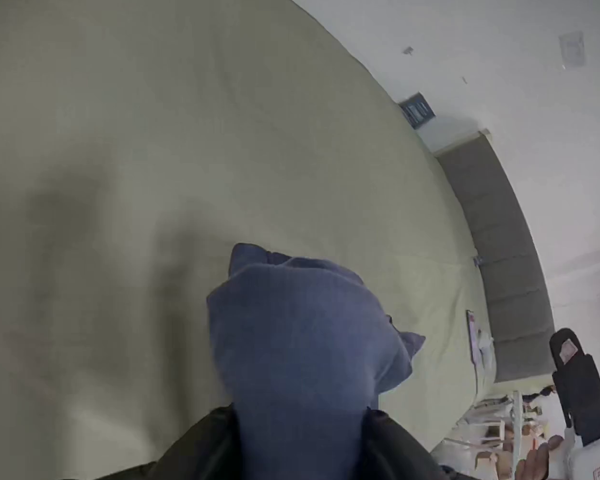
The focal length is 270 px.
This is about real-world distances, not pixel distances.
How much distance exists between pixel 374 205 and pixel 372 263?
0.106m

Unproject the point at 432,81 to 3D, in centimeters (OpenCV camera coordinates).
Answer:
(55.5, -71.0, 97.7)

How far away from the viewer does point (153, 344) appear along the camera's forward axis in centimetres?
12.1

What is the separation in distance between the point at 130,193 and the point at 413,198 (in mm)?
581

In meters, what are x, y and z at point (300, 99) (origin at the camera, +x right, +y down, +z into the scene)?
(0.000, -0.193, 0.345)

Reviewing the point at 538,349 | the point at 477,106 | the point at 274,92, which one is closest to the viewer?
the point at 274,92

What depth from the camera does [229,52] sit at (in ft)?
0.886

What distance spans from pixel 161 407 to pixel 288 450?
0.081 meters

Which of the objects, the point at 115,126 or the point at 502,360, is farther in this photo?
the point at 502,360

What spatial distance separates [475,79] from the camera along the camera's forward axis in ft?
3.044

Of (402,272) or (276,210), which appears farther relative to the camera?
(402,272)

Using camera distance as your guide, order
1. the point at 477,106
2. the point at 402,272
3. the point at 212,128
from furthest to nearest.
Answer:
the point at 477,106, the point at 402,272, the point at 212,128

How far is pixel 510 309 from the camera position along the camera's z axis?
844 mm

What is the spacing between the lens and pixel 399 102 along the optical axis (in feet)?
3.596

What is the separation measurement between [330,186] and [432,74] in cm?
105.0

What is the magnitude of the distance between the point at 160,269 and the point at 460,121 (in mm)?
1491

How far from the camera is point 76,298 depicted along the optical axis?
0.101 m

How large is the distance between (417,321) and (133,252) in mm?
386

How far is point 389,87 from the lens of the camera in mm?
1024

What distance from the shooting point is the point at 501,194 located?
1.001 m

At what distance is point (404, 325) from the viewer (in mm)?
340

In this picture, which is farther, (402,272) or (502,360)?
(502,360)

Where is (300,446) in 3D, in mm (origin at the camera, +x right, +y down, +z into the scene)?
(0, 66, 70)
